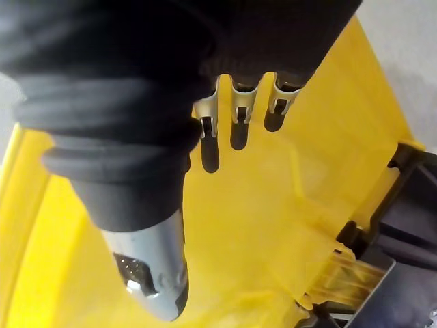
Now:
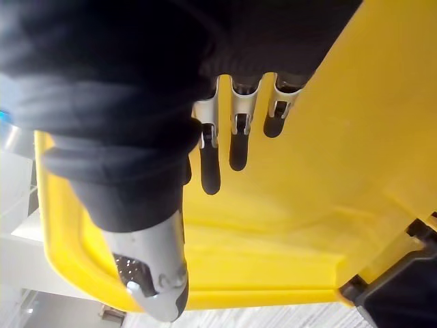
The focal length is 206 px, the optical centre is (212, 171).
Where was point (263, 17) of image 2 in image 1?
on the gripper
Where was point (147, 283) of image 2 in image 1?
on the gripper
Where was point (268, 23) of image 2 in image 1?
on the gripper
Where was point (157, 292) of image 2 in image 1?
on the gripper
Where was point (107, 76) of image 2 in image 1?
on the gripper
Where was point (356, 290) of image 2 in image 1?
out of view
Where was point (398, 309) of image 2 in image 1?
out of view
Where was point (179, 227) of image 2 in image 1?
on the gripper
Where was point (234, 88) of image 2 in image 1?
on the gripper
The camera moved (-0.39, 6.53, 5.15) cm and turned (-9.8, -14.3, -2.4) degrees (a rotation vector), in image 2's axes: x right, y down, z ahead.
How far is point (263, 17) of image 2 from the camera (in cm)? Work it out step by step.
Same point in image 1: it moves with the camera, so can't triangulate
Estimated depth ≈ 5.2 cm
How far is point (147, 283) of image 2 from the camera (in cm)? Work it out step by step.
Same point in image 1: it moves with the camera, so can't triangulate
Estimated depth ≈ 7.8 cm
